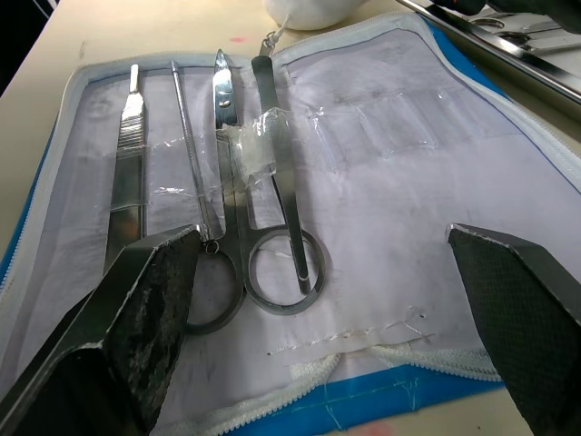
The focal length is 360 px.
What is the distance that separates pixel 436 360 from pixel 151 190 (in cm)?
9.9

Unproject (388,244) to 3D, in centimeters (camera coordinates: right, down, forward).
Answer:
(2.8, 0.9, 10.3)

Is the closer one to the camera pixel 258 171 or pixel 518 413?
pixel 518 413

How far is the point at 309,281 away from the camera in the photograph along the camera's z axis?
3.85 inches

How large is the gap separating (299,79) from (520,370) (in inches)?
5.30

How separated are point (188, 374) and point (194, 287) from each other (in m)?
0.02

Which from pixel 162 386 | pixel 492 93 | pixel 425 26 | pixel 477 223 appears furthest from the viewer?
pixel 425 26

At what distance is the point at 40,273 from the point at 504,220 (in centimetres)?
13.5

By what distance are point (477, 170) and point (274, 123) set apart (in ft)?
0.23

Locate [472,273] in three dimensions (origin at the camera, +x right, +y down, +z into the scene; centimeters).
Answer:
(4.6, 1.5, 8.9)

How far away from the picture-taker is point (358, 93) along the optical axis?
149mm

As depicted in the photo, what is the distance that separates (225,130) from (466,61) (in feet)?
0.39

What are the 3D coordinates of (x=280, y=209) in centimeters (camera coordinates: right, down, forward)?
(-0.4, -0.2, 11.3)

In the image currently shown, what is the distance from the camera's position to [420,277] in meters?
0.10

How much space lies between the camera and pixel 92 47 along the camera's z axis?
205mm

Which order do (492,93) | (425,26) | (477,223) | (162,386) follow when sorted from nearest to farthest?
(162,386), (477,223), (492,93), (425,26)

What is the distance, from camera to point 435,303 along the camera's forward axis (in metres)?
0.09

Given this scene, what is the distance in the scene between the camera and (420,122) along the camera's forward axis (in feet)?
0.44

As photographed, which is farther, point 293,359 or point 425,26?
point 425,26

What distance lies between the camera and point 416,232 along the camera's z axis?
0.344 feet

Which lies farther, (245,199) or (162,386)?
(245,199)

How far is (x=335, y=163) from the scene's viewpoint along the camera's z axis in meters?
0.12

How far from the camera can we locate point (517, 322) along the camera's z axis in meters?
0.07
